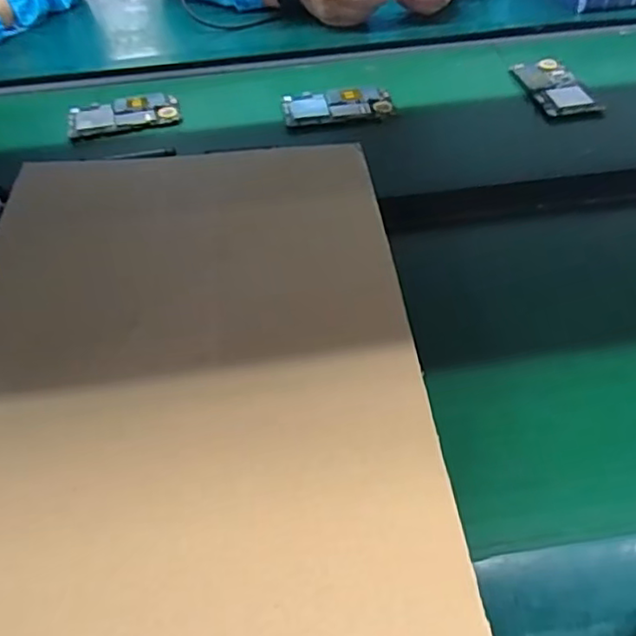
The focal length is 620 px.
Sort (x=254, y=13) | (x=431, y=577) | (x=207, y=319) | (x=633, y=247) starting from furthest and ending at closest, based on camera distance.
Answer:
1. (x=254, y=13)
2. (x=633, y=247)
3. (x=207, y=319)
4. (x=431, y=577)

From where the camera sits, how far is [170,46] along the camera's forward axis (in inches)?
33.97

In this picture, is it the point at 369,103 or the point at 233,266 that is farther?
the point at 369,103

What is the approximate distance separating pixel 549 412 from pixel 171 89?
0.558 metres

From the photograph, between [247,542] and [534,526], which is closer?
[247,542]

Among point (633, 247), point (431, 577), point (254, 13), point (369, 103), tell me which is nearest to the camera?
point (431, 577)

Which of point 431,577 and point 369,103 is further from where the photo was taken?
point 369,103

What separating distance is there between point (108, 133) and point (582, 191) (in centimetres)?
49.0

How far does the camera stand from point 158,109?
2.287 feet

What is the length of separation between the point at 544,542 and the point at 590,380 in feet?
0.429

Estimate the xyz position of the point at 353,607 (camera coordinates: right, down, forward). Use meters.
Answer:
(0.016, 0.133, 0.287)

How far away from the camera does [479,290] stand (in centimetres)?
51.9

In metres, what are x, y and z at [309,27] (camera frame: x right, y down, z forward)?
(-0.011, -0.405, 0.863)

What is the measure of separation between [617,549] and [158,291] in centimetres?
32.4

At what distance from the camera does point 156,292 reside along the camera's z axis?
0.422 m

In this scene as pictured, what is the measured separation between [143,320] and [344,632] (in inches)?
8.97

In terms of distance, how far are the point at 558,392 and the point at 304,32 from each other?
0.647 m

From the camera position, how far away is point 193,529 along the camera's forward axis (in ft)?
1.044

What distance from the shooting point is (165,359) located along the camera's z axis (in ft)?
1.274

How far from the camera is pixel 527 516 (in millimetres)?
369

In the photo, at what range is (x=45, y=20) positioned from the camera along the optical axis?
0.874 metres

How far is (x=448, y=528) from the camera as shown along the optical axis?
311 millimetres

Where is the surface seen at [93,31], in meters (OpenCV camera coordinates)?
(-0.354, -0.451, 0.973)
